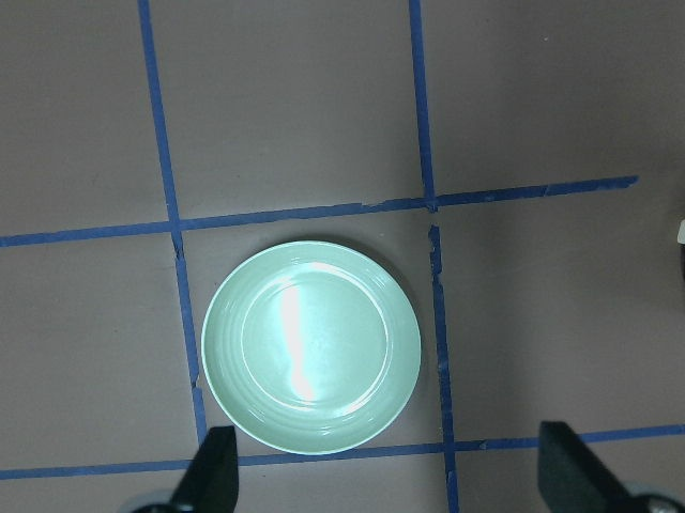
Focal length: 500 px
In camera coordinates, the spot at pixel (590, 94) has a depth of 445 millimeters.
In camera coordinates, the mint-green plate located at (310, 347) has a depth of 481 millimeters.
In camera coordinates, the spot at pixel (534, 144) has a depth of 452 millimeters.
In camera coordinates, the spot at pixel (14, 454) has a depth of 512 millimeters.
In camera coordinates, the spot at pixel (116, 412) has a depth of 501 millimeters.
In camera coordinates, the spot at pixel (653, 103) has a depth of 444 millimeters.
